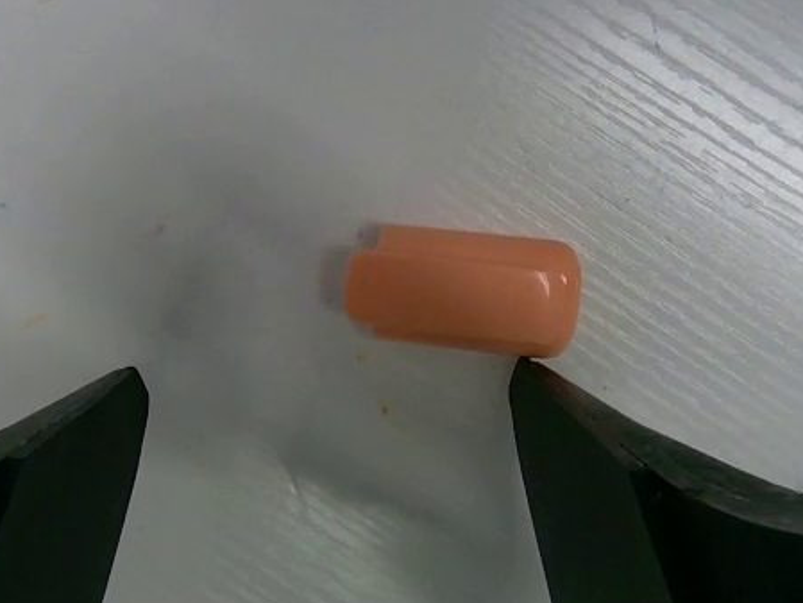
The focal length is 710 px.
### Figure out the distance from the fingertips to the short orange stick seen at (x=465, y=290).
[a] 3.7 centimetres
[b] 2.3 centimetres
a

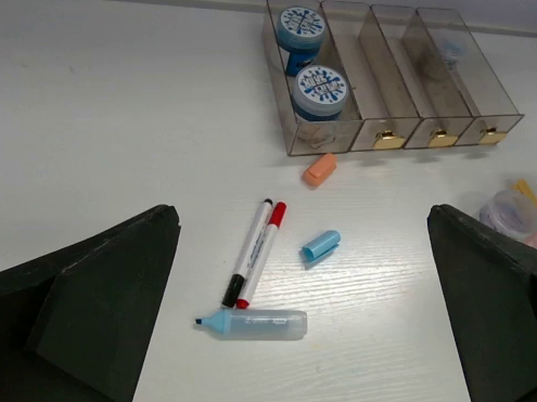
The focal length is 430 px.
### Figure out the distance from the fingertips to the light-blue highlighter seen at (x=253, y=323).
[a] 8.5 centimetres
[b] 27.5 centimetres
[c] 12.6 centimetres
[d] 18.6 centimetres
b

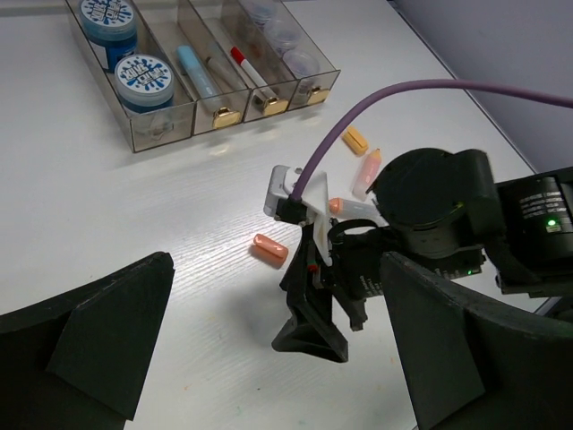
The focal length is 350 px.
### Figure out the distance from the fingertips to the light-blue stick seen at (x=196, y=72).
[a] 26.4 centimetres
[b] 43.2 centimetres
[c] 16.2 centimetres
b

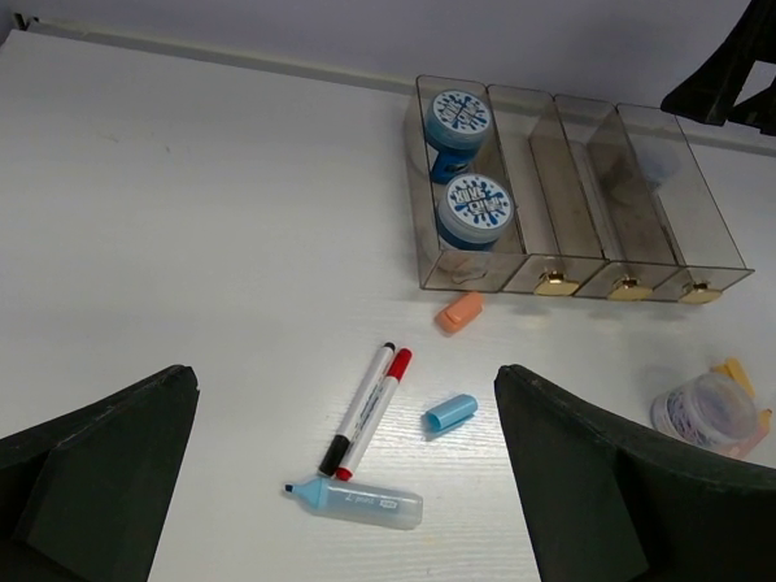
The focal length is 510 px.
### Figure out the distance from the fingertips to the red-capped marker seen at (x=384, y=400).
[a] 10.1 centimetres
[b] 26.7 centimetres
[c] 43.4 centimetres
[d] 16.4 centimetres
b

